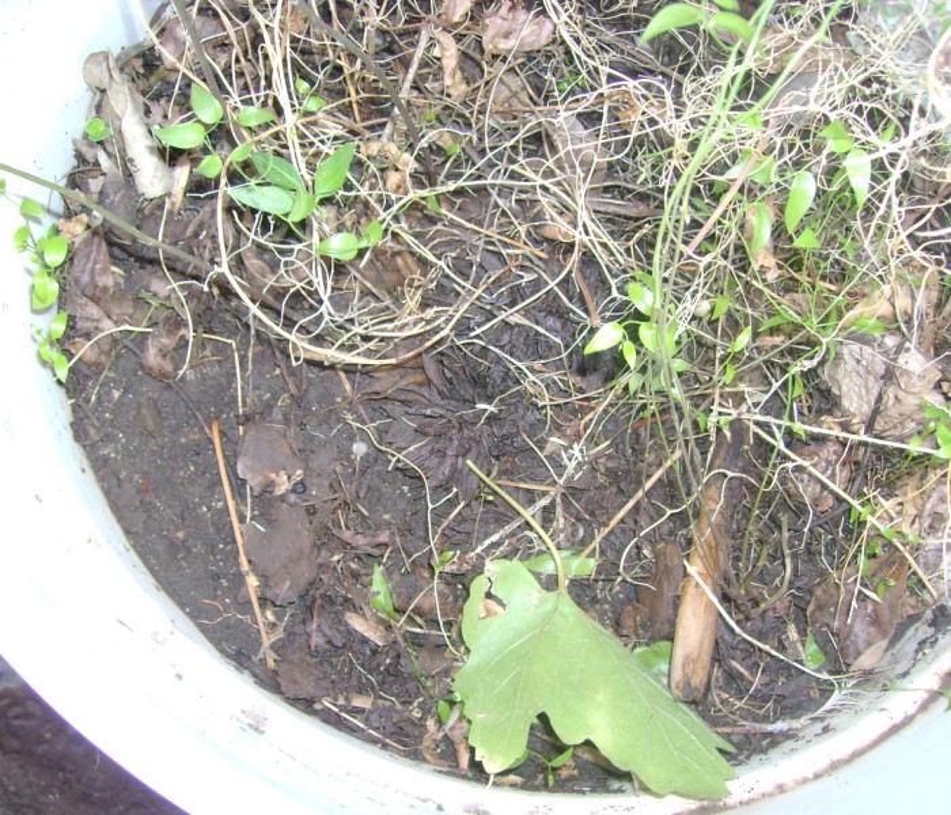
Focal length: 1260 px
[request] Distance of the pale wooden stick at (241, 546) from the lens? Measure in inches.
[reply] 14.4 in
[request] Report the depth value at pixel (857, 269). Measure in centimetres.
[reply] 36.7 cm
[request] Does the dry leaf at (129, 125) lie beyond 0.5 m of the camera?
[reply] nope
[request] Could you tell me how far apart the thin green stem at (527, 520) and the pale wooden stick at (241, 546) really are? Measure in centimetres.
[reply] 8.4 cm
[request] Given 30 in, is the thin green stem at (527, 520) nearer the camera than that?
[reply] yep
